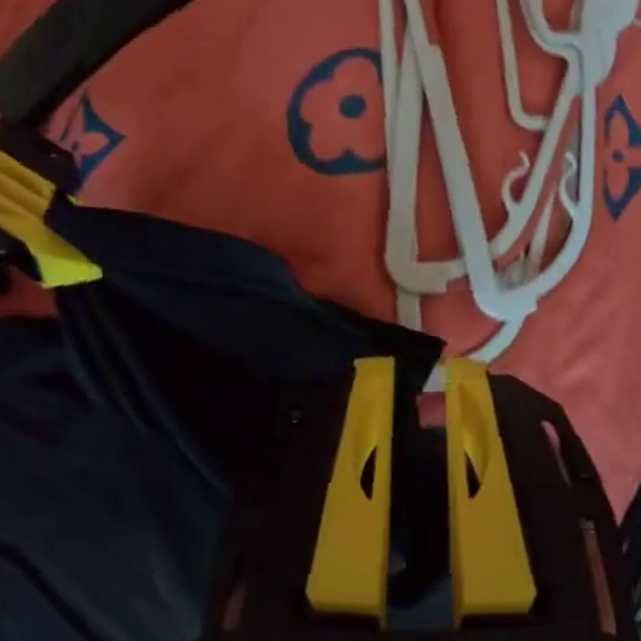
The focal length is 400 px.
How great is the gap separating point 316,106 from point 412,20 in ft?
0.272

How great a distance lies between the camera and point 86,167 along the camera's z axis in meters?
0.269

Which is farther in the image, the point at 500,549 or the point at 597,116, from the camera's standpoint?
the point at 597,116

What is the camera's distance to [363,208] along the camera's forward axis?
240mm

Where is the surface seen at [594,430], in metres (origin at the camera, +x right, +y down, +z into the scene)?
(0.195, 0.078, 0.235)

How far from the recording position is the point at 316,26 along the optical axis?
0.762 feet

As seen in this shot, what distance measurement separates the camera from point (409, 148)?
0.227 m

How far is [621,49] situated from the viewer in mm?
196

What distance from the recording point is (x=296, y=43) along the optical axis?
0.773 feet

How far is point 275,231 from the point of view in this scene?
251 mm

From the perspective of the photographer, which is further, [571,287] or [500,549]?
[571,287]

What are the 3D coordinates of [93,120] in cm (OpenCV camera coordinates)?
(-17.6, -15.0, 26.4)

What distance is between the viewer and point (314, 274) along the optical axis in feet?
0.821

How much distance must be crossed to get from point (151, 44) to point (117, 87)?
3.9 centimetres

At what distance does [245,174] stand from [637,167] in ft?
0.858

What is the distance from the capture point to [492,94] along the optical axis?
0.718 feet

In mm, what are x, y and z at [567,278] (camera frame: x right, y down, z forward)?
(157, -30, 224)

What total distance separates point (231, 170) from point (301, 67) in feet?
0.262

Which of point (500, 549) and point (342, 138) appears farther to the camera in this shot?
point (342, 138)

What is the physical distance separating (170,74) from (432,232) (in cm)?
21.5

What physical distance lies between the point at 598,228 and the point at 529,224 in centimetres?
5.3
